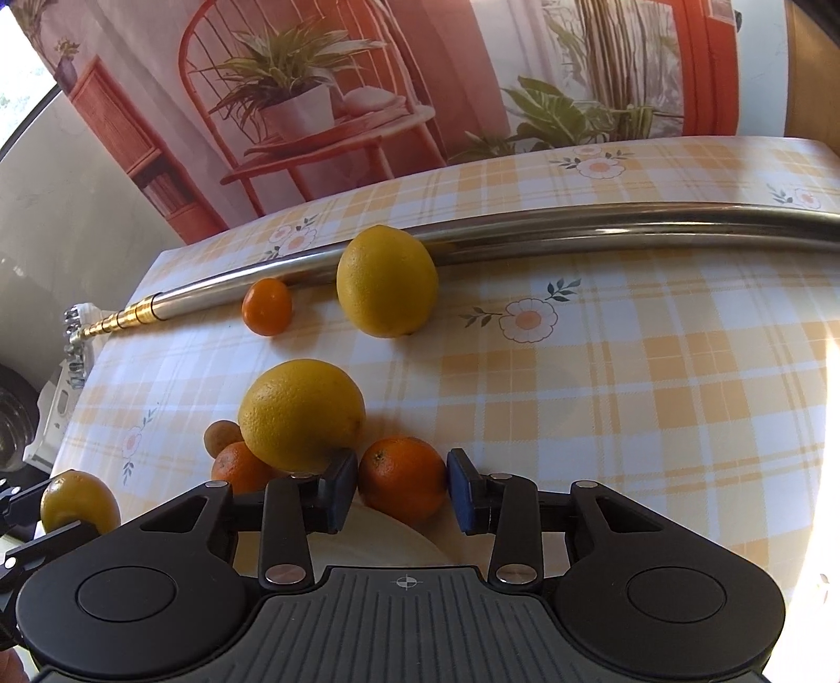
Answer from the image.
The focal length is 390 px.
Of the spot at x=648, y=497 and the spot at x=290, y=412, the spot at x=290, y=412 is higher.
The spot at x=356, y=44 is 113 millimeters above the tabletop.
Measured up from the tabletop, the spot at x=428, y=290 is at 28 millimeters.
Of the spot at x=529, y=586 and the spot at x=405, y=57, the spot at x=405, y=57 is lower.
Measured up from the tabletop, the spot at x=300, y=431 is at 41 millimeters.
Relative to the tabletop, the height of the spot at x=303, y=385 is 48 millimeters.
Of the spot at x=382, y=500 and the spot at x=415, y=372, the spot at x=415, y=372 is lower.
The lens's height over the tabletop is 163 millimeters.
